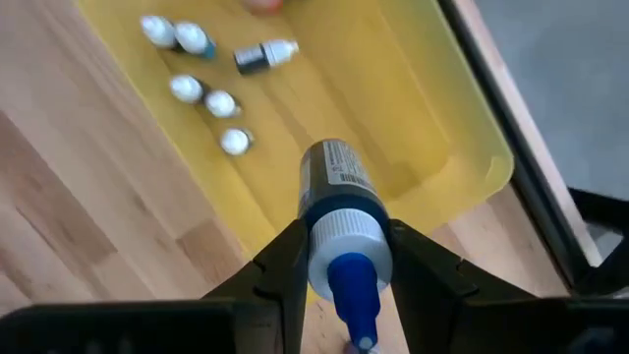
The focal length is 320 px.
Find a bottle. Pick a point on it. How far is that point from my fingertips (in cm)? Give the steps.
Where the fingertips would meet: at (348, 232), depth ~ 10.9 cm
Bottle: at (260, 57), depth ~ 23.9 cm
Forward = object depth - fingertip depth = 23.9 - 10.9 = 13.0 cm
Right of the fingertips ~ -5.3 cm
Down from the fingertips ~ -10.9 cm
Distance = sqrt(forward**2 + right**2 + down**2) = sqrt(13.0**2 + (-5.3)**2 + (-10.9)**2) = 17.8 cm
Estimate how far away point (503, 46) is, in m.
1.05
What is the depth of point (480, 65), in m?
0.25
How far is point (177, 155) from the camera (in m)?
0.27
